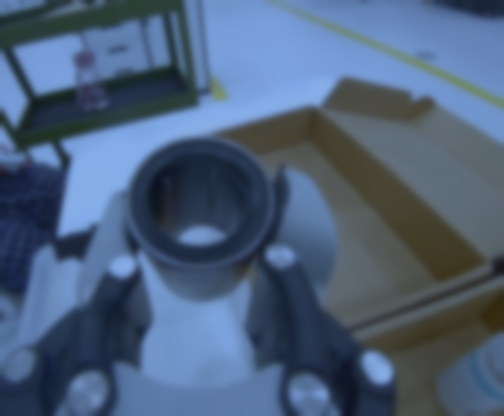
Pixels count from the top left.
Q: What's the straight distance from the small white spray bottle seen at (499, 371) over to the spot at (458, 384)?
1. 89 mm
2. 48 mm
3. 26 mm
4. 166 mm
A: 2
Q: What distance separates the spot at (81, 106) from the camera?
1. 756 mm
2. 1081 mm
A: 2
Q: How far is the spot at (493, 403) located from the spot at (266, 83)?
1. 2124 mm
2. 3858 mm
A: 1
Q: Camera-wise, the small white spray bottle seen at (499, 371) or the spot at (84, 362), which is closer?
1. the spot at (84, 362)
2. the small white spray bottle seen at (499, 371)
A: 1
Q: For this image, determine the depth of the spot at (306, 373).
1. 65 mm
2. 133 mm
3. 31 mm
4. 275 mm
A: 1
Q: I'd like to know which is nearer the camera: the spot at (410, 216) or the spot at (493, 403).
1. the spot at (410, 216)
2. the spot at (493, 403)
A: 2
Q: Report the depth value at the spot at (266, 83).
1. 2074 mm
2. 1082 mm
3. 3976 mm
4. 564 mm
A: 1
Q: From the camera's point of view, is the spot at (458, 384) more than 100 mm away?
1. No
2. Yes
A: 2
